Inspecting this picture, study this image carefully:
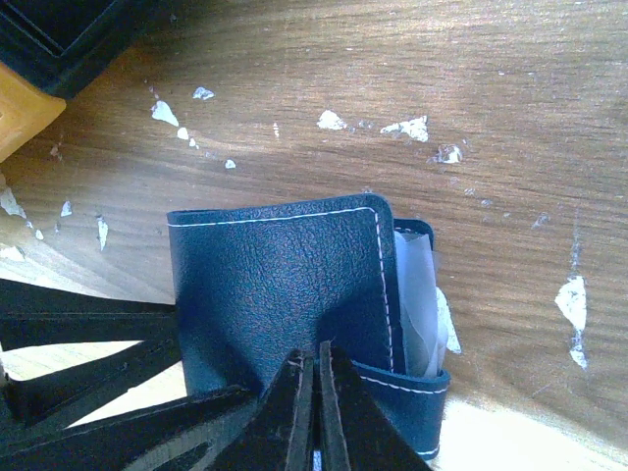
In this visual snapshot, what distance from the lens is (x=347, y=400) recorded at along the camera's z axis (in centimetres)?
6.6

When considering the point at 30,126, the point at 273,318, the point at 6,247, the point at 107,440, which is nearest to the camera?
the point at 107,440

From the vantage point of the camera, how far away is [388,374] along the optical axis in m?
0.093

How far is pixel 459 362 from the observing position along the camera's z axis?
0.107 metres

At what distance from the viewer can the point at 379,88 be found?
0.353ft

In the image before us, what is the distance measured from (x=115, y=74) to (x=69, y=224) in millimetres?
70

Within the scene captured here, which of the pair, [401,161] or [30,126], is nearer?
[401,161]

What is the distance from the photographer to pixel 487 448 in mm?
106

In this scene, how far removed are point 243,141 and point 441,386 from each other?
0.094 m

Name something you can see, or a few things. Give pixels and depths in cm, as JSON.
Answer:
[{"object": "navy card holder", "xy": [276, 285], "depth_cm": 10.4}]

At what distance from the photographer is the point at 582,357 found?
0.094 metres

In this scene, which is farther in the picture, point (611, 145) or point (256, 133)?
point (256, 133)

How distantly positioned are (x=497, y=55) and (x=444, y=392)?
85 millimetres

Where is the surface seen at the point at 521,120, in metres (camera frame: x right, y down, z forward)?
(0.051, -0.029, 0.094)

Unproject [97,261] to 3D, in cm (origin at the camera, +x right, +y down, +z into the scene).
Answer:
(-9.4, 1.1, 16.5)

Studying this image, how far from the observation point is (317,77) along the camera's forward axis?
0.376ft

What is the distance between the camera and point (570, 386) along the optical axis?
0.096 m

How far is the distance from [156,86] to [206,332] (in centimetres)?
9.1
